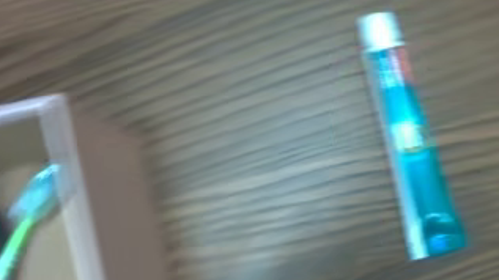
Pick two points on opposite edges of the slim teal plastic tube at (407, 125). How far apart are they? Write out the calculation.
Actual size ≈ 14.8 cm
Opposite edges: (379, 13), (440, 255)
Size in the image = √((440 − 379)² + (255 − 13)²) = 250 px
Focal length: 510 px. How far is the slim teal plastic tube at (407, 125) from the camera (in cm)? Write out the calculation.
Distance = focal length × actual size ÷ size in the image = 510 × 14.8 ÷ 250 = 30.2 cm
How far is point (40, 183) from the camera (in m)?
0.30
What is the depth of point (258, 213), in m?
0.31
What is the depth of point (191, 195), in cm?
30.9
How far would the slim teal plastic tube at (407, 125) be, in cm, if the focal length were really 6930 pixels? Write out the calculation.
Distance = focal length × actual size ÷ size in the image = 6930 × 14.8 ÷ 250 = 410.3 cm
